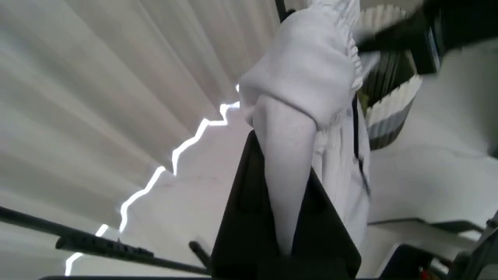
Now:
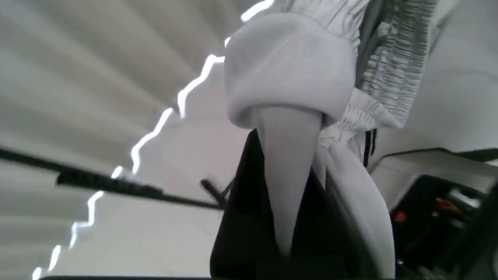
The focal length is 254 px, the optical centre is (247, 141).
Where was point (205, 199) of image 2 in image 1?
[194, 263]
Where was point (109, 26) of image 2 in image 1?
[117, 92]
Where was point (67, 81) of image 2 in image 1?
[69, 139]
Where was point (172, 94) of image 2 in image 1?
[166, 152]
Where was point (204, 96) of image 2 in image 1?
[197, 156]
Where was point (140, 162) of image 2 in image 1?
[128, 220]
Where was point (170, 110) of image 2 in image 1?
[163, 168]
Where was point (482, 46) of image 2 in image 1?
[444, 125]
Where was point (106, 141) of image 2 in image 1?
[97, 198]
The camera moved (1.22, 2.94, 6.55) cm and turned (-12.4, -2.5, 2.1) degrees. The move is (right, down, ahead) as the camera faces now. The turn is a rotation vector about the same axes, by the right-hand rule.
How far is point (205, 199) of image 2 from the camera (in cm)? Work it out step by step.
In image 1: (194, 263)
Lens distortion: small
With the camera's turn undone = (194, 263) rotated by (12.4, 2.5, -2.1) degrees = (212, 202)
Disparity in x = 212 − 205 = 7 px, too small to triangulate
Depth ≈ 118.3 cm
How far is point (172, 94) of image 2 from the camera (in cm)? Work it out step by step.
In image 1: (166, 152)
Lens distortion: small
With the camera's turn undone = (166, 152) rotated by (12.4, 2.5, -2.1) degrees = (177, 100)
Disparity in y = 100 − 94 = 6 px, too small to triangulate
Depth ≈ 134.5 cm
